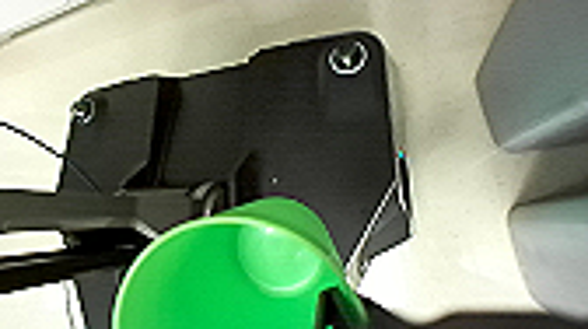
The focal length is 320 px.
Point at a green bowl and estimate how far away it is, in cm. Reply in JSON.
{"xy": [236, 271], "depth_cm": 18.2}
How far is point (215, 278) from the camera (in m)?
0.169
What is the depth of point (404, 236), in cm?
49.1
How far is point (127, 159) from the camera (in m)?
0.577
